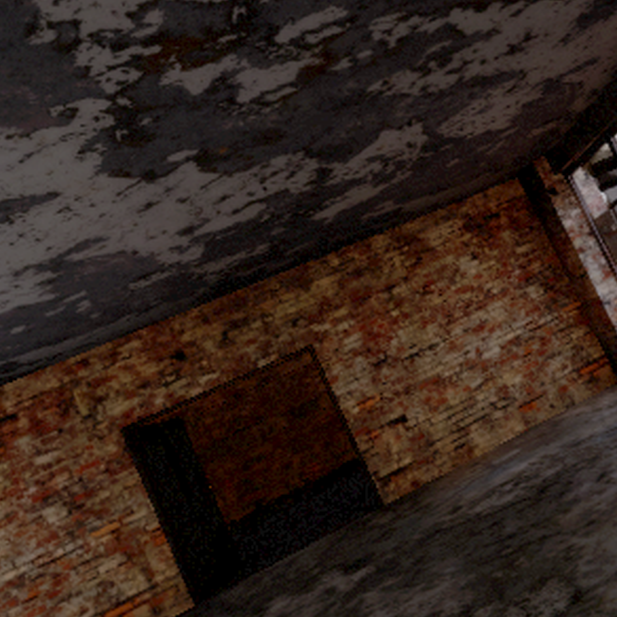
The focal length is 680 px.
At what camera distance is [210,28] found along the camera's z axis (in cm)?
337

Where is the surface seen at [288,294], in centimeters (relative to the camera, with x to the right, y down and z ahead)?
(-18, -18, 885)

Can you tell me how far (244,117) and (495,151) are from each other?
399cm

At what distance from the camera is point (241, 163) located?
5.06m

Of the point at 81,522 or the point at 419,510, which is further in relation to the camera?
the point at 81,522

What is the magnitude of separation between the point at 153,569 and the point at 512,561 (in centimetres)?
533

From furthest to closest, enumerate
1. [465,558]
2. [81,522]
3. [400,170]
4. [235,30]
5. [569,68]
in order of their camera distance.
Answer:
1. [81,522]
2. [400,170]
3. [569,68]
4. [465,558]
5. [235,30]

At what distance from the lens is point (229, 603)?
7.33 metres

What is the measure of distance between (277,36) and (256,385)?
14.4 meters

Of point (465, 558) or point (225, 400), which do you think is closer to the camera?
point (465, 558)

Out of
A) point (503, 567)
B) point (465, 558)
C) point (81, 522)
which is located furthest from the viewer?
point (81, 522)

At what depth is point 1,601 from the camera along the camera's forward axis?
8216 millimetres

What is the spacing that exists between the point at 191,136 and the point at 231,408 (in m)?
13.6

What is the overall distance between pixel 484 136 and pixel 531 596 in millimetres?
4724

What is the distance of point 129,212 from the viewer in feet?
16.9

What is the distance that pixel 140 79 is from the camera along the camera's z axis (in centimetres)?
358

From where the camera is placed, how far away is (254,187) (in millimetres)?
5609

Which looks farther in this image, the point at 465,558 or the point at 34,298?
the point at 34,298

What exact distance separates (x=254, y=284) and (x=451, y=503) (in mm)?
3815

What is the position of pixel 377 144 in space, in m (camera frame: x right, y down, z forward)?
(0.62, -1.40, 5.75)

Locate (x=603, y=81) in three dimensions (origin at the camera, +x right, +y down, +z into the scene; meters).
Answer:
(3.05, -2.36, 6.49)

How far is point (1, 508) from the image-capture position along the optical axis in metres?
8.39

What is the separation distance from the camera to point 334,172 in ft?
19.7
